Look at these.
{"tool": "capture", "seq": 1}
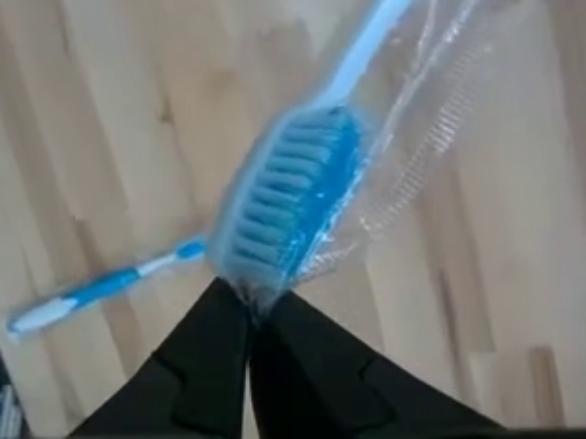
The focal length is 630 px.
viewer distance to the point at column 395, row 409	6.6 cm
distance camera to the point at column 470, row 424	6.5 cm
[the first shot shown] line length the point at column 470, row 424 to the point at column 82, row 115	35.0 cm
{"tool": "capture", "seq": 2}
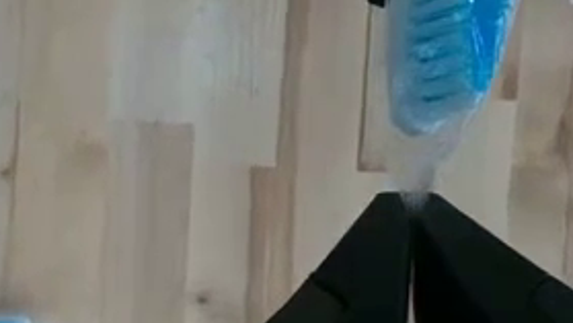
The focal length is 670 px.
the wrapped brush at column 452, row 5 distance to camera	8.5 cm
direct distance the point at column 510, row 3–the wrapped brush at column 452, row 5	0.8 cm
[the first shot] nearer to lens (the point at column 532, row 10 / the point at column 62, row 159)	the point at column 532, row 10
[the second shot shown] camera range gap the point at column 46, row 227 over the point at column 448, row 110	27.5 cm
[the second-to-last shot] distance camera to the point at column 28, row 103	37.6 cm
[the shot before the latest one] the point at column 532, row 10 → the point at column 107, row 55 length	22.6 cm
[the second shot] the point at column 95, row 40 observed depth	35.0 cm
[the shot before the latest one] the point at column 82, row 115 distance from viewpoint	37.2 cm
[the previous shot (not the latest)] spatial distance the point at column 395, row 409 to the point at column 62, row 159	35.9 cm
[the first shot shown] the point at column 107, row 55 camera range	35.8 cm
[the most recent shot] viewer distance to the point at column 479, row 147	36.5 cm
